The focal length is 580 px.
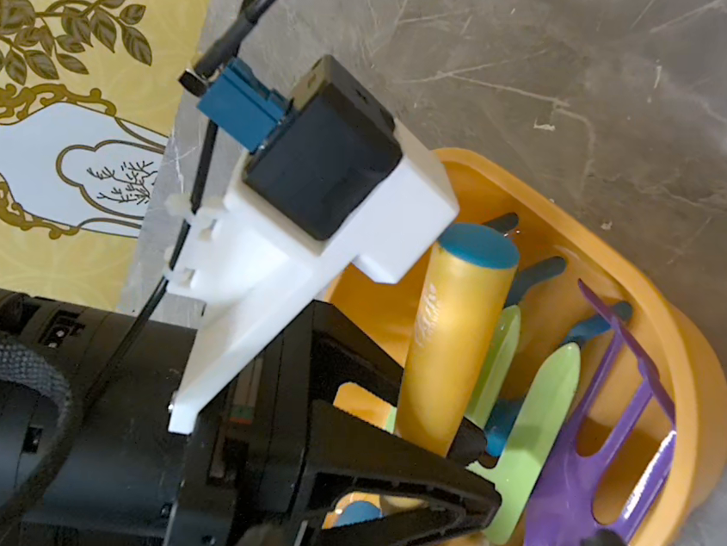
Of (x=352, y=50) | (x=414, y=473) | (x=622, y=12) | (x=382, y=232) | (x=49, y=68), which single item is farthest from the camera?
(x=49, y=68)

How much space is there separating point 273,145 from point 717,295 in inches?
6.68

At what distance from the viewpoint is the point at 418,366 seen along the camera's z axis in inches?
7.61

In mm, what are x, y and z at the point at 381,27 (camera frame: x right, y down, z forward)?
(14, -158, 388)

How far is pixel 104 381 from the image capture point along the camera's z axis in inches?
6.65

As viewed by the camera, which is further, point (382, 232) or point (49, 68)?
point (49, 68)

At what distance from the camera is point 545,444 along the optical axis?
22.5cm

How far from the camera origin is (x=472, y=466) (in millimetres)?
246

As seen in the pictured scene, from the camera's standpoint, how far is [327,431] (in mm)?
170

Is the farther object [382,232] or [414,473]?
[414,473]

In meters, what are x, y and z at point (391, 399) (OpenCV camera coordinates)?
(0.012, 0.043, 0.218)

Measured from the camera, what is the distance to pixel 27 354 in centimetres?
16.4

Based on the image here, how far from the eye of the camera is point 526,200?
0.19 m

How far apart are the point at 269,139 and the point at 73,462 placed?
0.324ft

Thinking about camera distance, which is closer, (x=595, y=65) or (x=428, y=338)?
(x=428, y=338)

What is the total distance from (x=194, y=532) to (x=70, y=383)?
52 mm

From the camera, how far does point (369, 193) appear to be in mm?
137

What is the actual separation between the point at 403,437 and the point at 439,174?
3.29 inches

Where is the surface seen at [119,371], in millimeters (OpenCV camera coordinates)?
(-68, 25, 173)

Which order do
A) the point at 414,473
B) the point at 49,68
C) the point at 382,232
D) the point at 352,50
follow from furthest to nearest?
the point at 49,68, the point at 352,50, the point at 414,473, the point at 382,232

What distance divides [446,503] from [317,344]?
65mm

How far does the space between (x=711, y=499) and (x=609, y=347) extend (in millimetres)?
57

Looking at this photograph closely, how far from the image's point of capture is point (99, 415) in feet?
0.55
